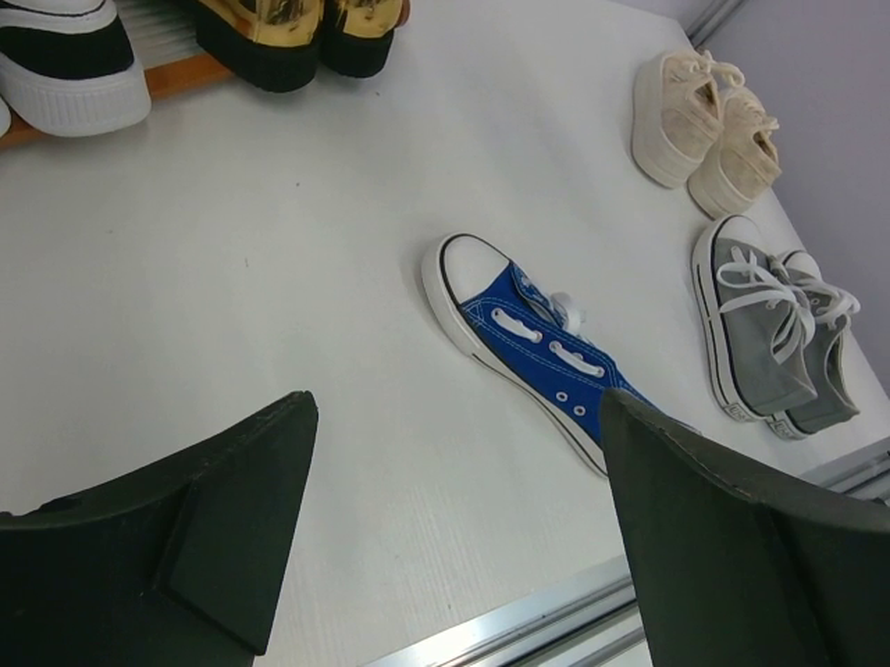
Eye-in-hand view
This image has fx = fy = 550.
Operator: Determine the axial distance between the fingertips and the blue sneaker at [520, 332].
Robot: 17.8 cm.
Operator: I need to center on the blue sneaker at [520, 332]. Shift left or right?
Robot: Right.
